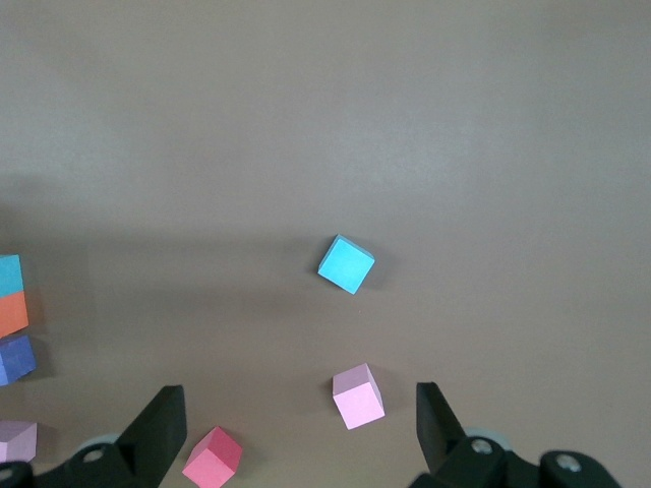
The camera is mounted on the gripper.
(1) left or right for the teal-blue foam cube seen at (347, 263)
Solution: right
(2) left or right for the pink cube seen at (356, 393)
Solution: right
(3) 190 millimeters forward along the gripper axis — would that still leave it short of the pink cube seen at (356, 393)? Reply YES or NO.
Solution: YES
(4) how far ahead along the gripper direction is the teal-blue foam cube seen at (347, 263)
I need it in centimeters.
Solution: 39
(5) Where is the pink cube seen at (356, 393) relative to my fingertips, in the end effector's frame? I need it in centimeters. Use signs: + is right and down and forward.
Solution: (6, 21, 39)
